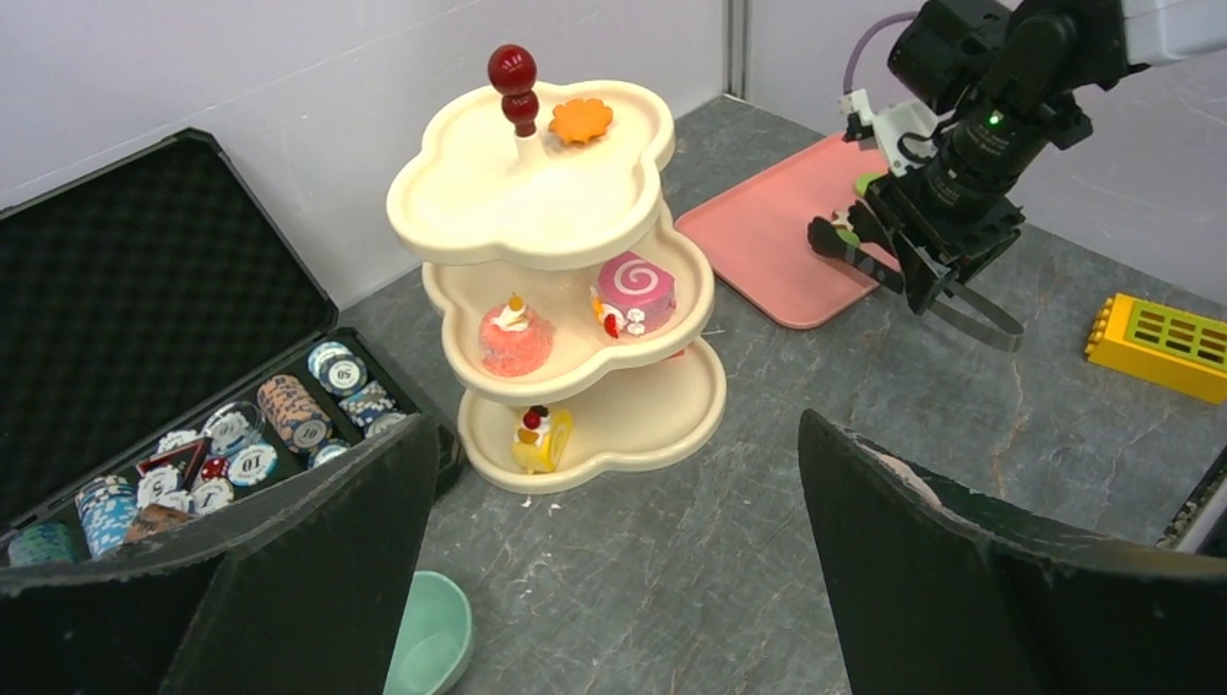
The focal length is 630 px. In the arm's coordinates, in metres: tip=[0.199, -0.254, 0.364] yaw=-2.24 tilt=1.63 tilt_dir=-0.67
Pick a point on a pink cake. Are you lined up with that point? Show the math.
Pink cake: at (633, 303)
Where the gripper would land if lowered straight down: below the picture
Offset right in the picture: about -0.010 m
Offset up in the picture: about 0.241 m
Picture right, in the arm's axes = (cos(yaw), sin(yaw)) = (cos(-2.24), sin(-2.24)) = (-0.620, -0.784)
Picture up, in the arm's axes = (-sin(yaw), cos(yaw)) = (0.784, -0.620)
Move = offset right * picture right + offset up * picture up = -0.010 * (-0.620, -0.784) + 0.241 * (0.784, -0.620) = (0.195, -0.142) m
Goal = tip + move = (0.199, -0.254) + (0.195, -0.142) = (0.394, -0.396) m
Distance to move = sqrt(0.195^2 + (-0.142)^2) = 0.241 m
Lined up (within 0.02 m)? 0.241 >= 0.02, so no
